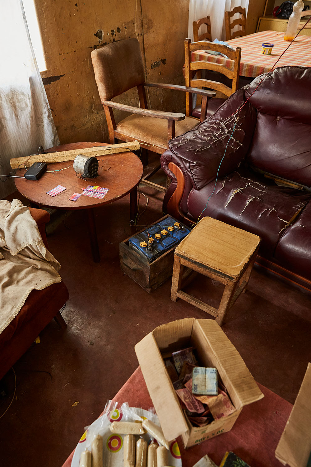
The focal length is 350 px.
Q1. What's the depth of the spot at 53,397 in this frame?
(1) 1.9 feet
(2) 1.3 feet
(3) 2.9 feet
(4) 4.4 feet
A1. 4

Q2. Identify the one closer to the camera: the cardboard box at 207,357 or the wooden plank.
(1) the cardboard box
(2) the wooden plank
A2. 1

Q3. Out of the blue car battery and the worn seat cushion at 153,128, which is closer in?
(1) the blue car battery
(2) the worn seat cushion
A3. 1

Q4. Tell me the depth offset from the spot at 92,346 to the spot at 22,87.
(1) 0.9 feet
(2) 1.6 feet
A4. 1

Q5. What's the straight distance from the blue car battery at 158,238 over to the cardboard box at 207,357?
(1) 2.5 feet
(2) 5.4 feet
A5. 1

